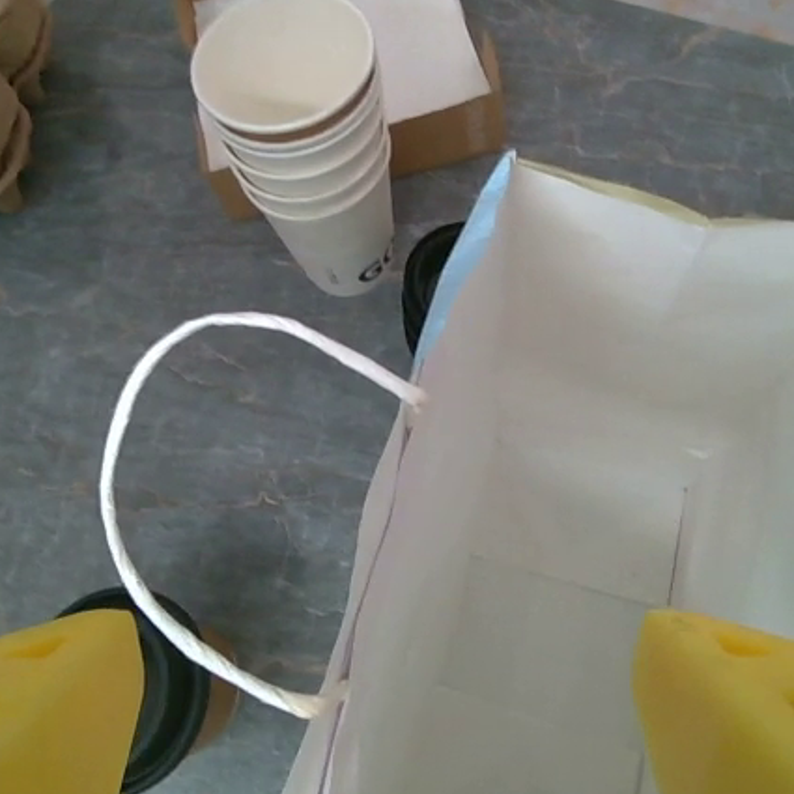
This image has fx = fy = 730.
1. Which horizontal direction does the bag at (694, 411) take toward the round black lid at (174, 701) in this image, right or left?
left
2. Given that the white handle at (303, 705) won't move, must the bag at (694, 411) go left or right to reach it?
left
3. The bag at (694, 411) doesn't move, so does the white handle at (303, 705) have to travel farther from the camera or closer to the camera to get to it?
farther
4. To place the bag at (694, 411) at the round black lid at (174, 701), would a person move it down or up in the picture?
down
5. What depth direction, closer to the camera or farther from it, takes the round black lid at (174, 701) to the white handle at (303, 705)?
closer
